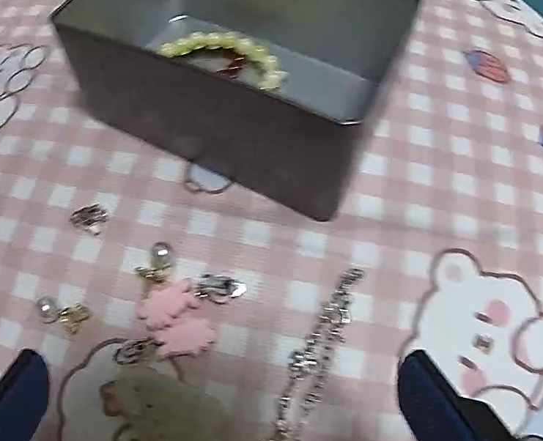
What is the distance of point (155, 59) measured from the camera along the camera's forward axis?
0.15m

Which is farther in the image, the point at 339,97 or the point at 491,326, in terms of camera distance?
the point at 339,97

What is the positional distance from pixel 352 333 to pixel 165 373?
76 millimetres

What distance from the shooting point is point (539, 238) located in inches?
7.84

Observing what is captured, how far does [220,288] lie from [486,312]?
0.383 feet

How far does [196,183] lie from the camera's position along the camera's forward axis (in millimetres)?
206

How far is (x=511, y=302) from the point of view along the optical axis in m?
0.18

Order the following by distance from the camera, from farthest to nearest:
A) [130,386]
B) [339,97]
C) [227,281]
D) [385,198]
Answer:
[339,97] → [385,198] → [227,281] → [130,386]

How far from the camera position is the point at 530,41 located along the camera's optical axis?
0.884 feet

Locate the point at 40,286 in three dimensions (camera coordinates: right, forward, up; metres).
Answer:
(-0.101, 0.180, -0.029)

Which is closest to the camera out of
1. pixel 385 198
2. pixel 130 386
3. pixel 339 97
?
pixel 130 386

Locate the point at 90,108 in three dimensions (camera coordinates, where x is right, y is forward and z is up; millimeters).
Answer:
(-91, 214, 58)

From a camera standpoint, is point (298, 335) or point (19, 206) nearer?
point (298, 335)

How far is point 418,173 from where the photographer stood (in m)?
0.21

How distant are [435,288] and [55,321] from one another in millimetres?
164

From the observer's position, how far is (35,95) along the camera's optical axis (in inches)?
9.09

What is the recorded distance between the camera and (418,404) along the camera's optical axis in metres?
0.10

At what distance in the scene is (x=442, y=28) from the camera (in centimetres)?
26.6

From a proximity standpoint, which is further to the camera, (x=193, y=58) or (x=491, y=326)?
(x=193, y=58)

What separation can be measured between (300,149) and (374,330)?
0.08 m

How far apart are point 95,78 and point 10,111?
0.08 meters

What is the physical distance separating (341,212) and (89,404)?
13.5cm

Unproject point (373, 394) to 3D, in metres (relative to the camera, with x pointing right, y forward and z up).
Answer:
(0.041, 0.166, -0.068)
